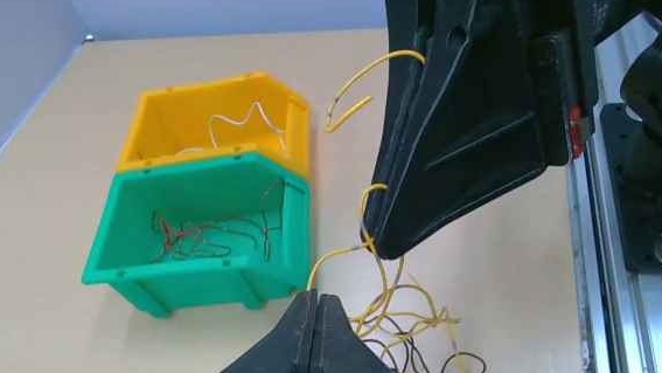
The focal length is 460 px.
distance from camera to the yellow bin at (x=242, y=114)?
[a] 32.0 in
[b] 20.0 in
b
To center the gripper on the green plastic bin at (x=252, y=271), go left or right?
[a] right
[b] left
b
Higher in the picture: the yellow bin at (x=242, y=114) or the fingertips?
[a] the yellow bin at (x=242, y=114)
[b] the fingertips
a
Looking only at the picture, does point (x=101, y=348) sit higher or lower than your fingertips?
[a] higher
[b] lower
b
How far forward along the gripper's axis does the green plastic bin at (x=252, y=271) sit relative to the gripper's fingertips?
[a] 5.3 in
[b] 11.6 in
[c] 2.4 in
a
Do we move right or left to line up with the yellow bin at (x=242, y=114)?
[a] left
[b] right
a
